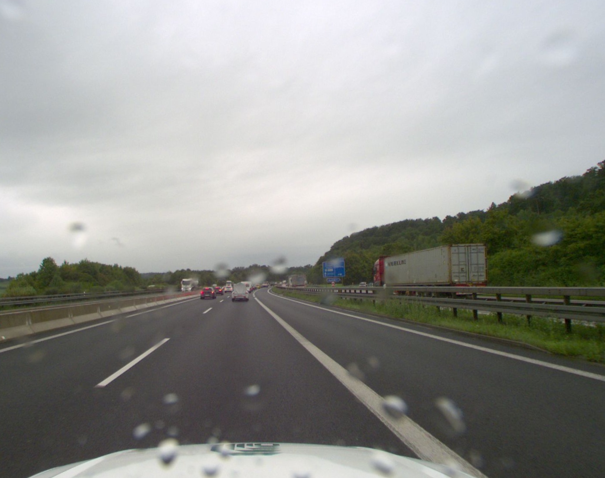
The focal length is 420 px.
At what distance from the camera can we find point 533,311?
38.9ft

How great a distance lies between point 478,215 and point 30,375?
57771mm

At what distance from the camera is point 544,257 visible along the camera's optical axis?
3871 cm

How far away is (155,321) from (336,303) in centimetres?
1562

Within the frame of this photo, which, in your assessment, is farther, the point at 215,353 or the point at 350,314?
the point at 350,314

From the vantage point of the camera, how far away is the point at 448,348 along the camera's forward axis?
33.2ft

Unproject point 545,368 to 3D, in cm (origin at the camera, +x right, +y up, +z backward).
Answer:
(417, -227, -790)

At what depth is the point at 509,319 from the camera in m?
14.3

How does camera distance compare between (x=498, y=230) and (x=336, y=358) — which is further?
(x=498, y=230)

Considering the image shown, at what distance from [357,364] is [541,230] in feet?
131

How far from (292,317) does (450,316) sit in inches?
270

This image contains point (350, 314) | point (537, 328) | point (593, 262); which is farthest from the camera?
point (593, 262)

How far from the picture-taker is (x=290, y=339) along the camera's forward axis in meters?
11.7

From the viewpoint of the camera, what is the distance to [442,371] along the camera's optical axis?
7463mm

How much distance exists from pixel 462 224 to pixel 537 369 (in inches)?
1996

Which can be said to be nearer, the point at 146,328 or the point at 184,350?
the point at 184,350

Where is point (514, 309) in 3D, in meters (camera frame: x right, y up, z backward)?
(5.78, -2.02, -12.63)

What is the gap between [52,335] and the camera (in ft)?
42.0

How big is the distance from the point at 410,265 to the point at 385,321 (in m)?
18.4

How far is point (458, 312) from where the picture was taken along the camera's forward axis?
18200mm

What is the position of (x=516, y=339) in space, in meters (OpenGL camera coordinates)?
(5.22, -2.53, -11.21)

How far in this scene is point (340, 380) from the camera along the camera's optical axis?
6.67 meters

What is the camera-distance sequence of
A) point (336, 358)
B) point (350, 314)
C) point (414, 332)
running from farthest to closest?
point (350, 314), point (414, 332), point (336, 358)
